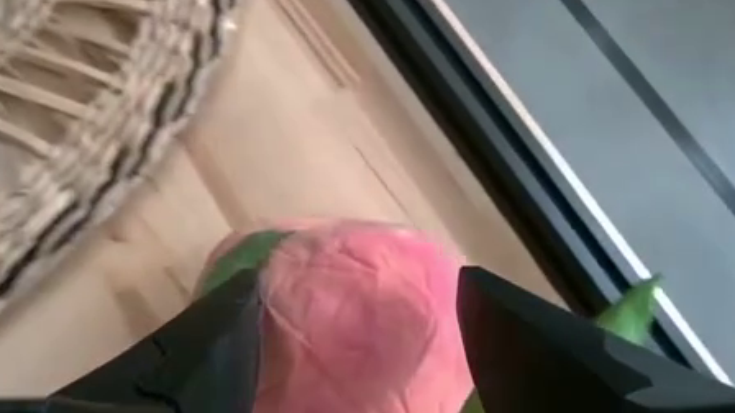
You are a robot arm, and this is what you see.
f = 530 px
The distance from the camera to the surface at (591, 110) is 146 cm.
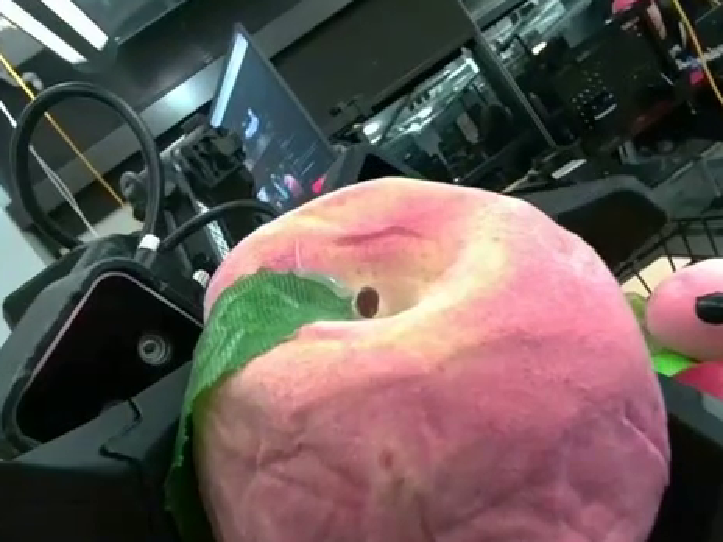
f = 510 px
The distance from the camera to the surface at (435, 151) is 348 cm.
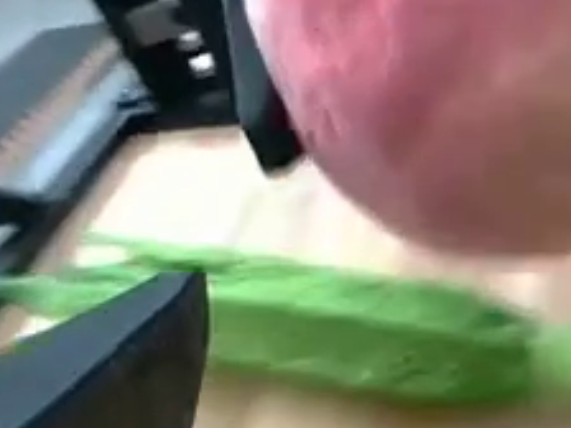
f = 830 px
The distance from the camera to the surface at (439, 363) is 37 cm.
